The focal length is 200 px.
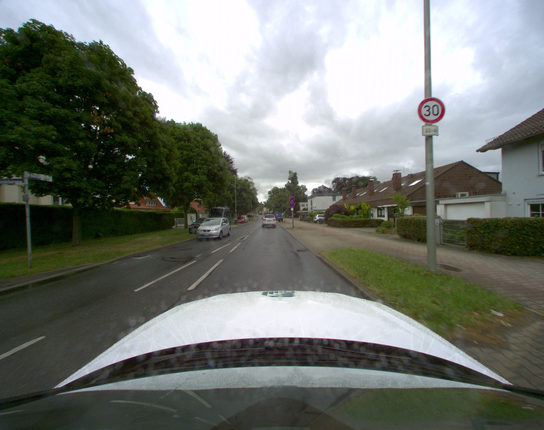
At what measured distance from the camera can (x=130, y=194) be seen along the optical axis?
9.78 meters

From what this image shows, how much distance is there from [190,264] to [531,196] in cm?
1625

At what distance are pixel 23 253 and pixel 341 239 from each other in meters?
15.4

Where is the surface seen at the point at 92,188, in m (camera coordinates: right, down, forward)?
(-7.80, -1.05, 8.66)

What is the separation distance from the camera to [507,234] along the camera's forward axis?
242 inches

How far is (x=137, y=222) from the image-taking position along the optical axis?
66.1ft

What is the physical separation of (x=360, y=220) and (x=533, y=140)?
41.9 feet

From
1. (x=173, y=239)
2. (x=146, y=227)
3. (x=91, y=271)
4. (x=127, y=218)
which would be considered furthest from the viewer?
(x=146, y=227)

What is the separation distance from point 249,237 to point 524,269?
11.8 meters

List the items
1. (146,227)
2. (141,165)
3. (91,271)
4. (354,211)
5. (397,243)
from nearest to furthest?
(91,271) < (397,243) < (141,165) < (146,227) < (354,211)

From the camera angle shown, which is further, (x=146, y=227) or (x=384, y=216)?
(x=384, y=216)

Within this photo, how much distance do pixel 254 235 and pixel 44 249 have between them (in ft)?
37.0

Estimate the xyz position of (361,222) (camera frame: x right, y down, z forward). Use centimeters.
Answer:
(904, 88, 2144)

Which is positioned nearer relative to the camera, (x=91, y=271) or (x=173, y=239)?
(x=91, y=271)

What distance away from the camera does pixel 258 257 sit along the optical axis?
7.38m

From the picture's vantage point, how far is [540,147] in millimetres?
9841

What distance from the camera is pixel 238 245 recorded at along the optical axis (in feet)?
34.8

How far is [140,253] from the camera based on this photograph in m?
8.96

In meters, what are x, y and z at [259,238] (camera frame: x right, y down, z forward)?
(-1.10, 1.62, 13.68)

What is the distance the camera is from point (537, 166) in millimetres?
9904

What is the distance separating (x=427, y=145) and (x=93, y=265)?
10539 millimetres

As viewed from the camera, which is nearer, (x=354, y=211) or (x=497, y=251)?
(x=497, y=251)

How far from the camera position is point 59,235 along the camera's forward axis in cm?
1264
